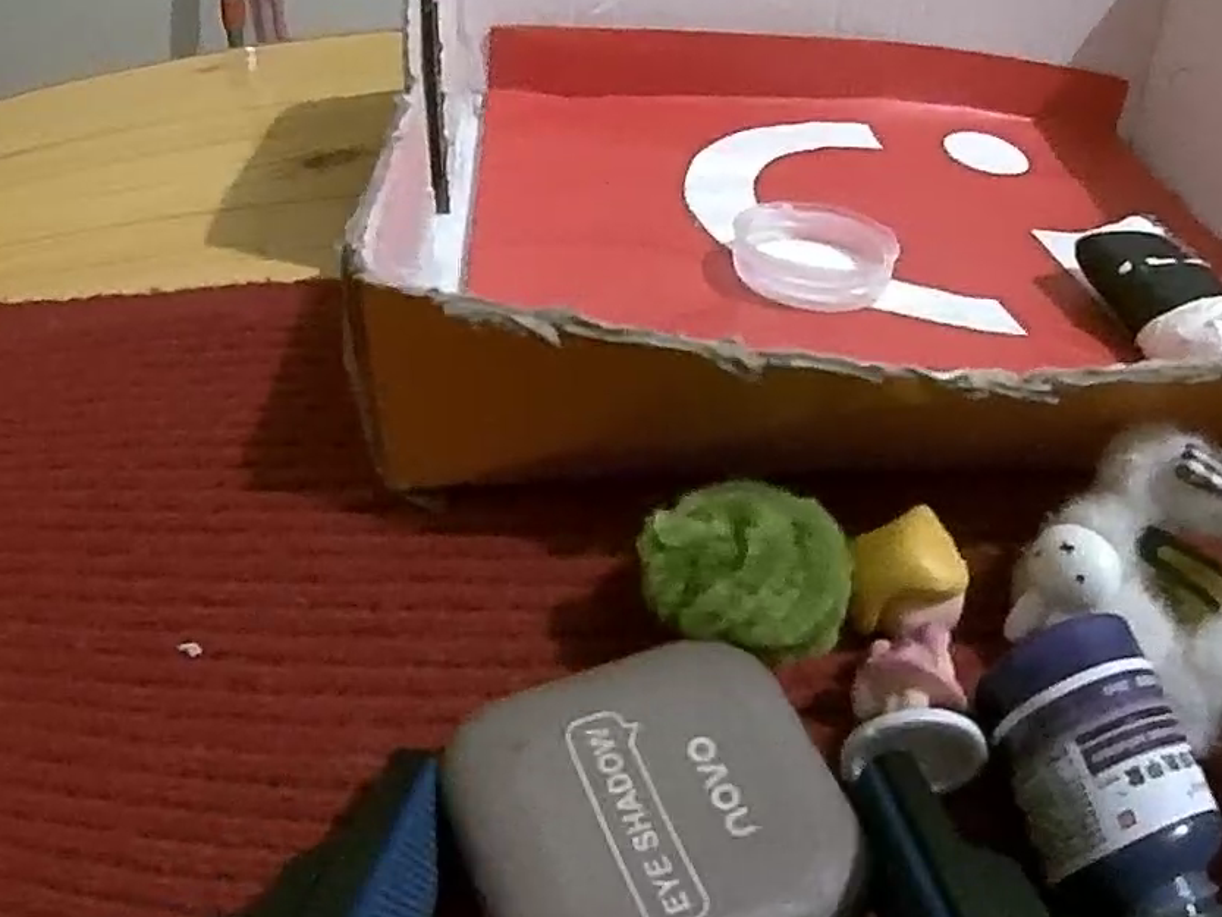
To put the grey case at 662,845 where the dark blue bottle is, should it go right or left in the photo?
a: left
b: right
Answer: b: right
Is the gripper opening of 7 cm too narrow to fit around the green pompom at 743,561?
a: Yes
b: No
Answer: b: No
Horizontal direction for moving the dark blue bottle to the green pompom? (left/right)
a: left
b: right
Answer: a: left
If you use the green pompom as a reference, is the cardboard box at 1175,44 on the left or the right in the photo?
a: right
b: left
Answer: a: right
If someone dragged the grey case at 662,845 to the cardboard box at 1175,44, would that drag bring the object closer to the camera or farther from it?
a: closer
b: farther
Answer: b: farther
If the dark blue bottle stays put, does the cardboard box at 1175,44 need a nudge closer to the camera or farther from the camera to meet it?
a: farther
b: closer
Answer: b: closer
